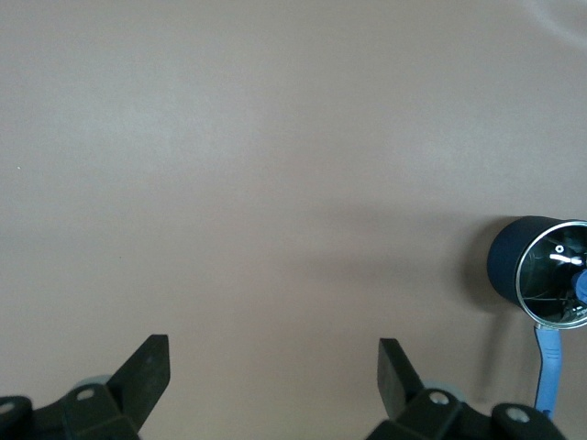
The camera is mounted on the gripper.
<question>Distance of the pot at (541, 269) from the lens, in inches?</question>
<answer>22.2 inches</answer>
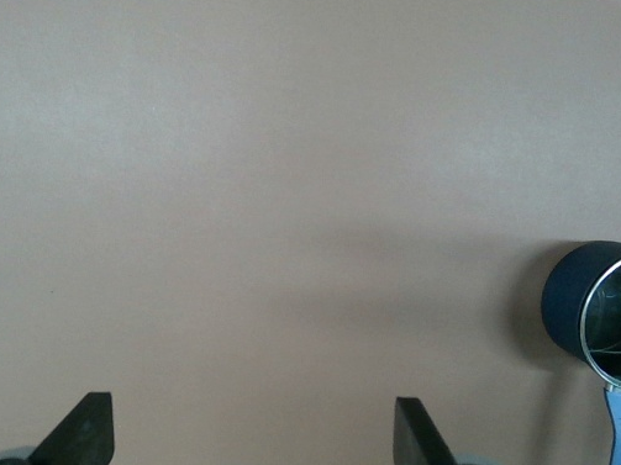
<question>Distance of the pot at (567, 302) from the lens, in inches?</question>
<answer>23.1 inches</answer>
